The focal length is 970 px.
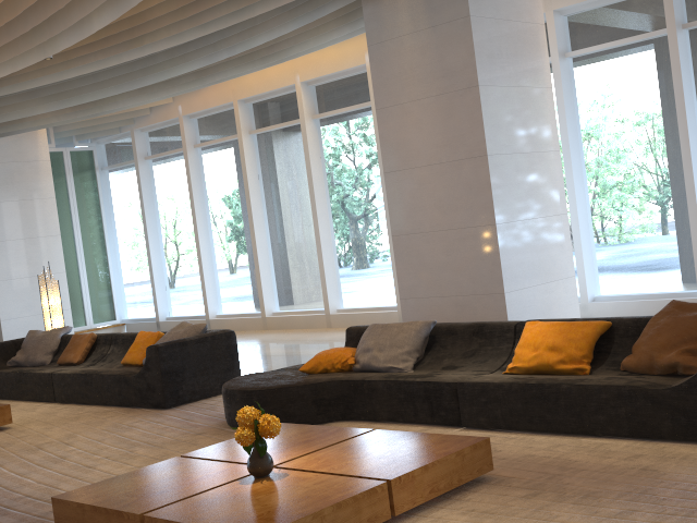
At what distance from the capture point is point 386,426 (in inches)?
260

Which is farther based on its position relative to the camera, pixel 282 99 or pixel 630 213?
pixel 282 99

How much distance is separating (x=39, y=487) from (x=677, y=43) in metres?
7.43

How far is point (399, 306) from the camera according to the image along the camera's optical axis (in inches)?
504

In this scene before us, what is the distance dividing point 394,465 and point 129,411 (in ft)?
15.0

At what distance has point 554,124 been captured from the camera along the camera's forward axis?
31.2 ft

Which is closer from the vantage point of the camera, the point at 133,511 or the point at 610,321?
the point at 133,511

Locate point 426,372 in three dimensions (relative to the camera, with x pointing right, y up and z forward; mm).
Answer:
(552, -782, 6839)

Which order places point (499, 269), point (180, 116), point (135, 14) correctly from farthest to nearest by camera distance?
point (180, 116) > point (135, 14) > point (499, 269)

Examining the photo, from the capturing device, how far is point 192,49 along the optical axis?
11.3 m

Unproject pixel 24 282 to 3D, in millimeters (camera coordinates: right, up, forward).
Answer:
(-5228, -342, 15629)

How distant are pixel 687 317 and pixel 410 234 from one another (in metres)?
3.96

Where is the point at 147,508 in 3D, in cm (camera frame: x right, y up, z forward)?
(-93, -114, 448)

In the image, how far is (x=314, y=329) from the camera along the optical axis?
45.4 feet

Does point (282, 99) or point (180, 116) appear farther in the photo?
point (180, 116)

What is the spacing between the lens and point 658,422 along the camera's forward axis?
5256mm

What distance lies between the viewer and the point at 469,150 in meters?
8.76

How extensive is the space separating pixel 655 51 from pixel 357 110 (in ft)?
14.2

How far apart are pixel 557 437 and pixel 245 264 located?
997 cm

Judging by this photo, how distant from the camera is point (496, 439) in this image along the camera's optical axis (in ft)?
19.1

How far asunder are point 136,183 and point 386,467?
13.1m

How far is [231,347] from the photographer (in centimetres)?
900

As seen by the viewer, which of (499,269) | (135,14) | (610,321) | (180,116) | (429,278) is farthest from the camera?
(180,116)
